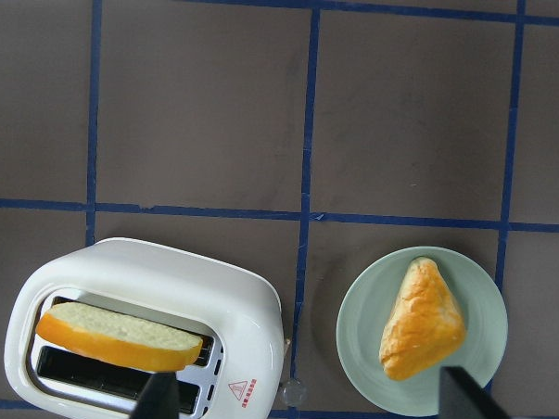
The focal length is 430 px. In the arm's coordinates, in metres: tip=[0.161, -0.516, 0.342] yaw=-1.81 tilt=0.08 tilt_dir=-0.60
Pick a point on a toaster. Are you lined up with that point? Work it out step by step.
Toaster: pixel (207, 297)
Going straight down, the gripper lands at: (276, 266)
Gap right in the image ≈ -0.063 m
Gap up in the image ≈ -0.005 m
Image right, in the arm's axes = (cos(yaw), sin(yaw)) = (cos(-1.81), sin(-1.81)) = (-0.237, -0.972)
Image up, in the arm's axes = (-sin(yaw), cos(yaw)) = (0.972, -0.237)
Move = gap right × image right + gap up × image up = -0.063 × (-0.237, -0.972) + (-0.005) × (0.972, -0.237) = (0.010, 0.062) m
New position = tip + move = (0.161, -0.516) + (0.010, 0.062) = (0.171, -0.454) m
Distance to move = √(0.010² + 0.062²) = 0.063 m
Lined up (within 0.02 m)? 0.063 ≥ 0.02, so no
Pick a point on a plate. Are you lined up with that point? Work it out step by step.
Plate: pixel (369, 300)
Going straight down, the gripper lands at: (276, 266)
Gap right in the image ≈ 0.108 m
Gap up in the image ≈ -0.042 m
Image right, in the arm's axes = (cos(yaw), sin(yaw)) = (cos(-1.81), sin(-1.81)) = (-0.237, -0.972)
Image up, in the arm's axes = (-sin(yaw), cos(yaw)) = (0.972, -0.237)
Move = gap right × image right + gap up × image up = 0.108 × (-0.237, -0.972) + (-0.042) × (0.972, -0.237) = (-0.066, -0.095) m
New position = tip + move = (0.161, -0.516) + (-0.066, -0.095) = (0.095, -0.611) m
Distance to move = √((-0.066)² + (-0.095)²) = 0.116 m
Lined up (within 0.02 m)? 0.116 ≥ 0.02, so no
